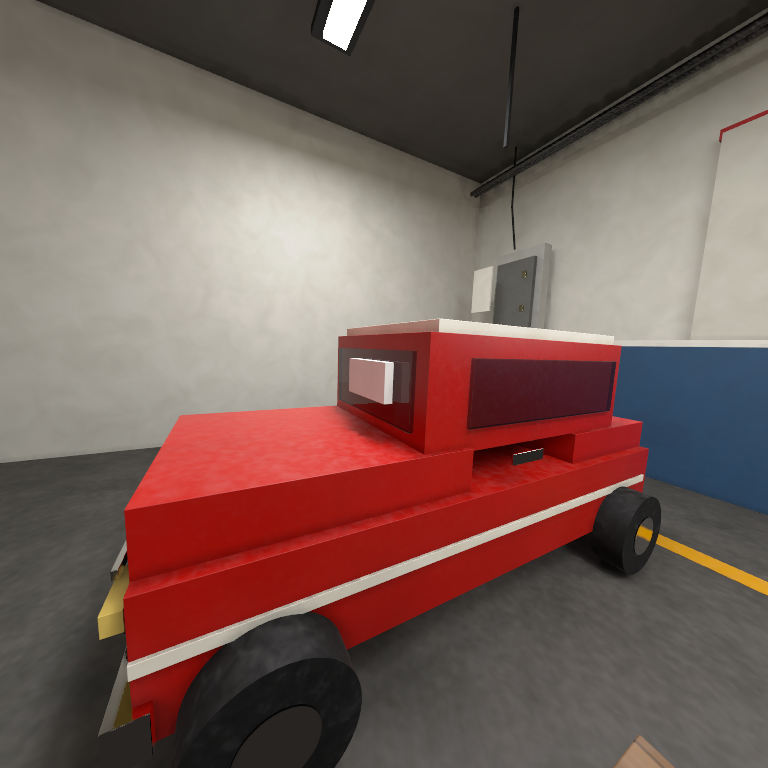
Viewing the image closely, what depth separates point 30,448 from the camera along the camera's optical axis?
281.3 cm

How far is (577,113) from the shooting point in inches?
136.16

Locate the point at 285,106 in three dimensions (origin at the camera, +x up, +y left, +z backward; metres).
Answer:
(3.265, 1.159, -3.470)

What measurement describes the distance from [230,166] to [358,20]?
1835 millimetres

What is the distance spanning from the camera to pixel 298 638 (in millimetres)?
764

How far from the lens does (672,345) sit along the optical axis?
2.78 metres

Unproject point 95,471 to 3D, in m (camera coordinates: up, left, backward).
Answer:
(-0.781, 2.574, -2.632)

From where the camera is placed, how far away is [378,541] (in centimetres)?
95.3

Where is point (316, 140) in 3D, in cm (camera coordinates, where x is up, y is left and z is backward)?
(303.5, 84.1, -367.6)

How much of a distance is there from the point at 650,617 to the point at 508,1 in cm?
429.3

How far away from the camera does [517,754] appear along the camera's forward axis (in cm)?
87.8

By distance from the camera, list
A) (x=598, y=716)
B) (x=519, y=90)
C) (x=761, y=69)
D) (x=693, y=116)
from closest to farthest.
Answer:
(x=598, y=716) → (x=761, y=69) → (x=693, y=116) → (x=519, y=90)

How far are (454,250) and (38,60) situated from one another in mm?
4799

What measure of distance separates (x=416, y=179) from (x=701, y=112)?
3009mm

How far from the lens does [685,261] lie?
281.1cm

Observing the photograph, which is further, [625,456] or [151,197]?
[151,197]

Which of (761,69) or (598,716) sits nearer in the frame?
(598,716)

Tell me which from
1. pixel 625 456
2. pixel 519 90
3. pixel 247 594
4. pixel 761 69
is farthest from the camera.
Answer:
pixel 519 90

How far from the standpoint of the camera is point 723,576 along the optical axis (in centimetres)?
163.5

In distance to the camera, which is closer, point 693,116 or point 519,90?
point 693,116

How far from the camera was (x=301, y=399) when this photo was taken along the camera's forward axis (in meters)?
3.98

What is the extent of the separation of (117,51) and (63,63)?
46.4 centimetres

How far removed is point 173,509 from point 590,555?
2.16 meters
